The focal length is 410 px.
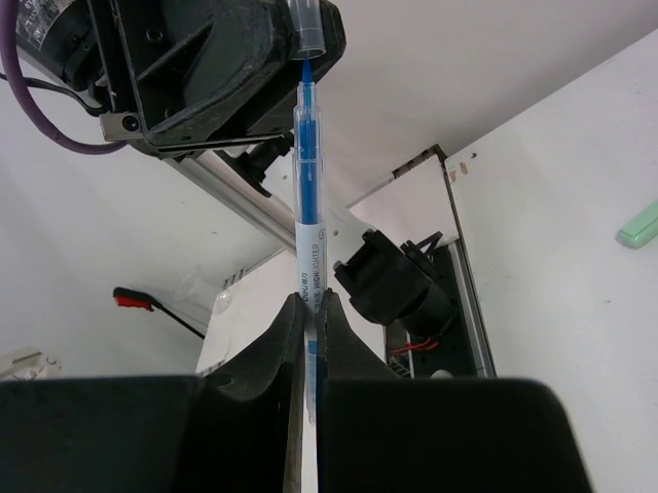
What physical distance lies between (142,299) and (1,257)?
1.071 feet

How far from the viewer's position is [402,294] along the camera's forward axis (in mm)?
391

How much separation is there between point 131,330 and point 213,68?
1.210m

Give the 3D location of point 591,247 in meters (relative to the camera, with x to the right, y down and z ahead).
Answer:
(0.261, -0.002, 0.402)

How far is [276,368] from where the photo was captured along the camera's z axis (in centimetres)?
8.0

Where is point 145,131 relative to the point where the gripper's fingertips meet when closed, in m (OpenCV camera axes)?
(-0.064, -0.063, 0.001)

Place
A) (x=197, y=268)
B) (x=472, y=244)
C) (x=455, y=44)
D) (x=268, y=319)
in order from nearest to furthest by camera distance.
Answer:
(x=472, y=244) < (x=455, y=44) < (x=268, y=319) < (x=197, y=268)

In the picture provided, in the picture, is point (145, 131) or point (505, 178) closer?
point (145, 131)

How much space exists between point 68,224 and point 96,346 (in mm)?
520

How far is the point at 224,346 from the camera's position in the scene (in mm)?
822

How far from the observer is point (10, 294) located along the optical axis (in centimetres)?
105.2

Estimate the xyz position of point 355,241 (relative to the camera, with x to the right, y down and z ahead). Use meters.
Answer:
(0.025, -0.008, 0.423)

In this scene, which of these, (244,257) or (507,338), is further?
(244,257)

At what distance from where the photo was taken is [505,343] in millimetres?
411

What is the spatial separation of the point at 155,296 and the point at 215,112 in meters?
1.027

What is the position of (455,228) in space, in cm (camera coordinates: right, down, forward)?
(16.8, -2.8, 54.4)

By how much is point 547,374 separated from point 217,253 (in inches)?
28.71

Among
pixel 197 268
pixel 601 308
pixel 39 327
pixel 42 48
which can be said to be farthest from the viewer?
pixel 39 327

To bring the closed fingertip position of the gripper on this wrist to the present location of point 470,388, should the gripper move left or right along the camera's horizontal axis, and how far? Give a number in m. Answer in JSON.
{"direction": "right", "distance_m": 0.016}

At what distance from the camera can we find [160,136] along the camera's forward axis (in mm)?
148

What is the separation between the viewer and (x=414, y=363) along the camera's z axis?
47.0cm

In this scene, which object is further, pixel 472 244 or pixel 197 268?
pixel 197 268

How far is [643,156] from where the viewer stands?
16.35 inches

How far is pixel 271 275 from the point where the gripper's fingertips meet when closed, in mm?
705

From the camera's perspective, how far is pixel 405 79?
1.980 feet

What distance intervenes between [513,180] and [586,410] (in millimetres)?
296

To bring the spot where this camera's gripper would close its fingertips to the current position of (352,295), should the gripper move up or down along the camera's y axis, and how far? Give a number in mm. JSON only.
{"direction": "down", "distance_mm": 26}
